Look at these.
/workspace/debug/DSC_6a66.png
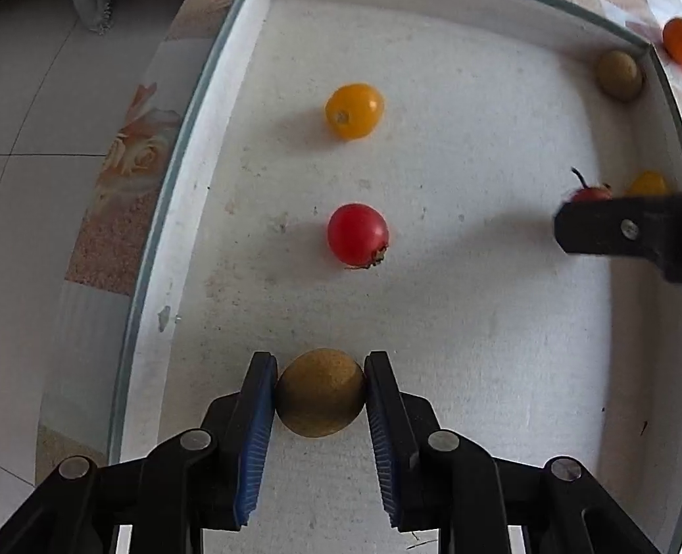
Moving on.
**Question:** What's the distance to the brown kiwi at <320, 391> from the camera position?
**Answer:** 10.4 cm.

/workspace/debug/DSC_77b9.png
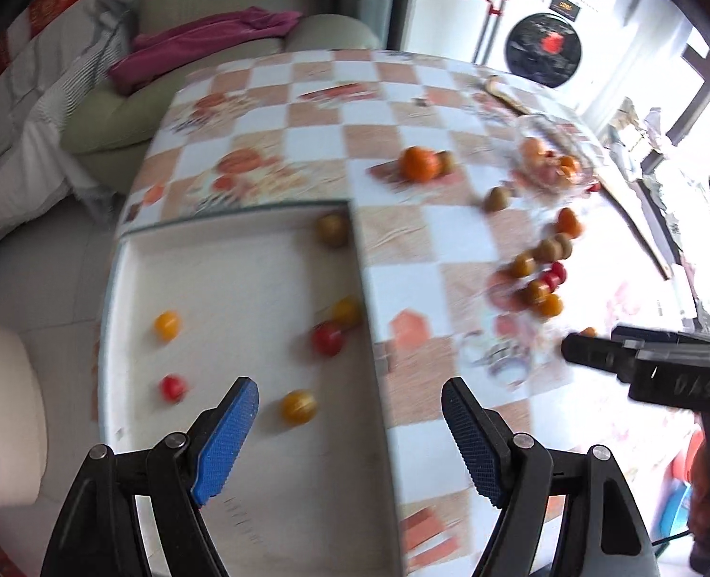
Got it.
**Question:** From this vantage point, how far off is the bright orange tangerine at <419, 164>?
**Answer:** 25.6 cm.

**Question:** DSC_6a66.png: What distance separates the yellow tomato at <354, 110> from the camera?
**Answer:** 13.5 cm.

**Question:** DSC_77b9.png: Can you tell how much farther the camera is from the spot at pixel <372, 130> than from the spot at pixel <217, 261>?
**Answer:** 8.0 cm.

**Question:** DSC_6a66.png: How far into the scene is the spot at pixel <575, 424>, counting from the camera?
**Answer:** 13.2 cm.

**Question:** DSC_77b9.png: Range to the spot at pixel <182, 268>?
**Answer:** 22.4 cm.

